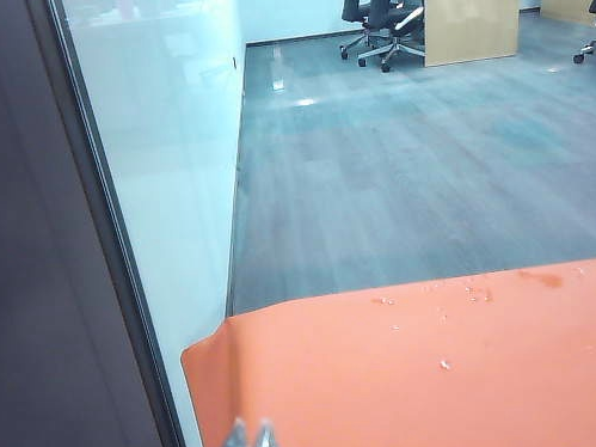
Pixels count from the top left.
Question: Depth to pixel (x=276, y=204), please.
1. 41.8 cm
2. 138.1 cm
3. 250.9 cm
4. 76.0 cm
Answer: 3

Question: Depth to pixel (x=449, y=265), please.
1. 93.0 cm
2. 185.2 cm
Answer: 2

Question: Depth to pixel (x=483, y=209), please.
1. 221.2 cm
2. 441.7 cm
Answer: 1

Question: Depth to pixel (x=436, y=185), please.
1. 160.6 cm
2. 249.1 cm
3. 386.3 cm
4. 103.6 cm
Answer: 2

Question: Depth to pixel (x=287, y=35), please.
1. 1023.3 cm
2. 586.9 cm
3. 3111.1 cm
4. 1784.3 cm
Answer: 2

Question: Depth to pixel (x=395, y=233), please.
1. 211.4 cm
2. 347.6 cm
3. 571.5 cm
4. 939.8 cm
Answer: 1

